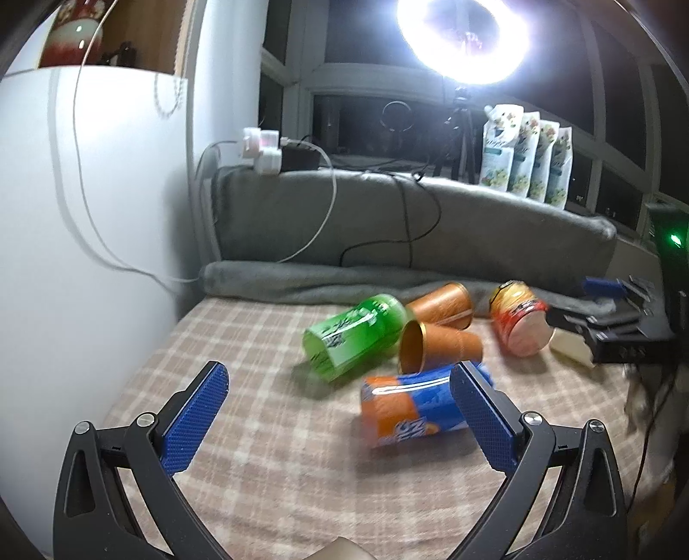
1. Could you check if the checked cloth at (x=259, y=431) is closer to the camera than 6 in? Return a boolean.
False
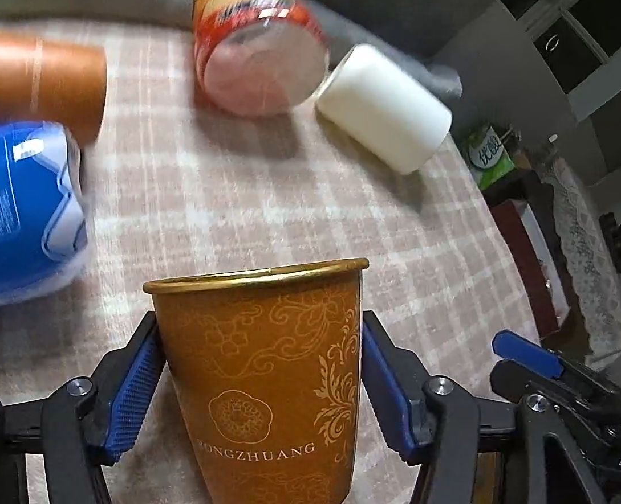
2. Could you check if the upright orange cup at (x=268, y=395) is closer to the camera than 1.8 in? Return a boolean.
False
